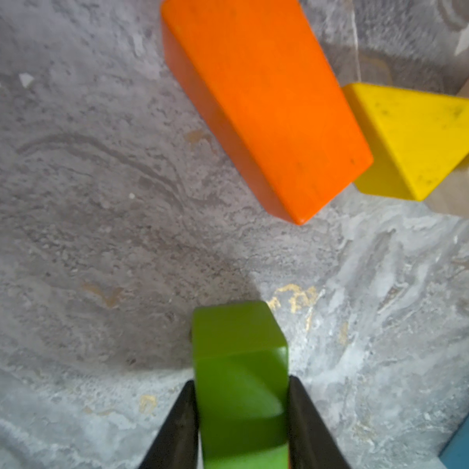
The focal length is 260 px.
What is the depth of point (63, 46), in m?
0.075
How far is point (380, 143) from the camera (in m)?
0.076
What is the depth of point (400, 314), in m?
0.126
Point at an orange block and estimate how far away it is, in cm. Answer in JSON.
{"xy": [245, 57], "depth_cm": 6.1}
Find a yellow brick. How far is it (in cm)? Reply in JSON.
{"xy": [422, 129], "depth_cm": 7.5}
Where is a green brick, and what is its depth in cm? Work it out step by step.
Position in the image: (239, 346)
Endpoints: (195, 386), (288, 384)
Size in pixels = √((288 - 195)² + (386 - 384)²) = 93 px
True size ≈ 2.8 cm
Distance from the camera = focal length · true size / size in pixels = 260 · 2.8 / 93 = 7.8 cm
